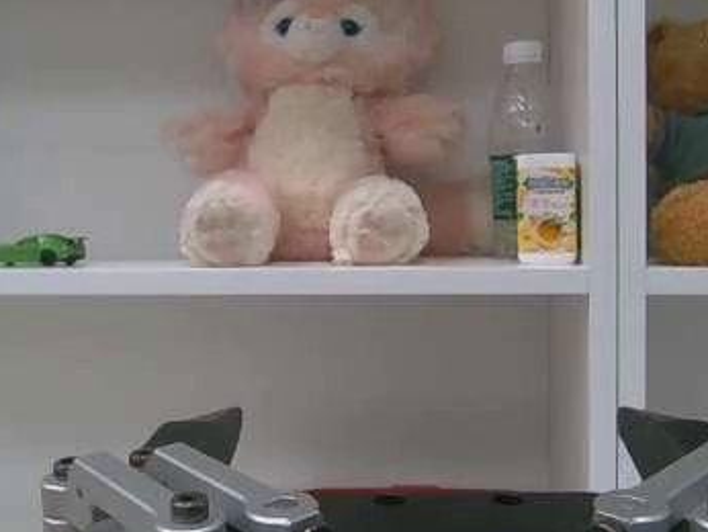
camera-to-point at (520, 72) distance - 65 cm
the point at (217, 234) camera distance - 58 cm
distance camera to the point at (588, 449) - 55 cm
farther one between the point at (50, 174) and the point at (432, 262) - The point at (50, 174)
